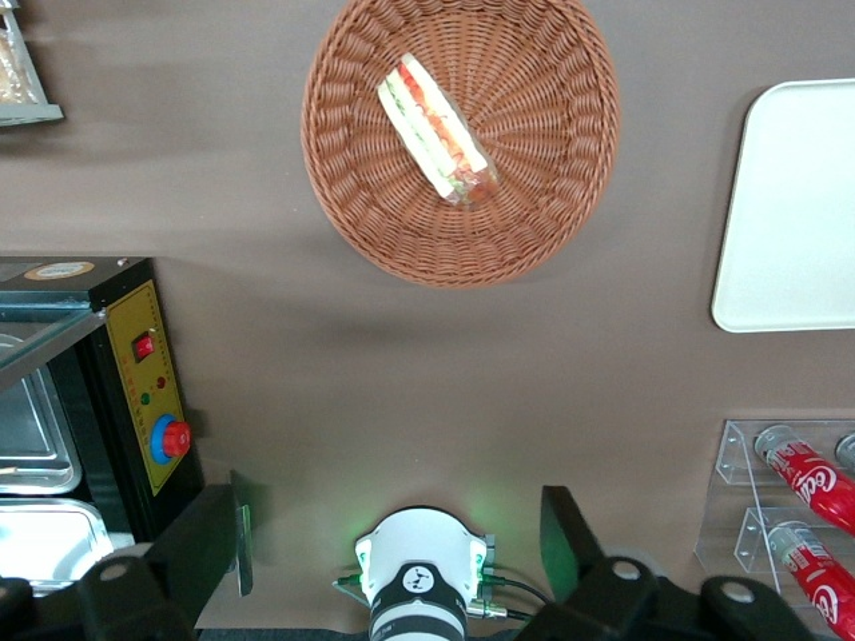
Query: Which is nearer the fingertip pads, the sandwich or the reddish-brown wicker basket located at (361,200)?
Result: The sandwich.
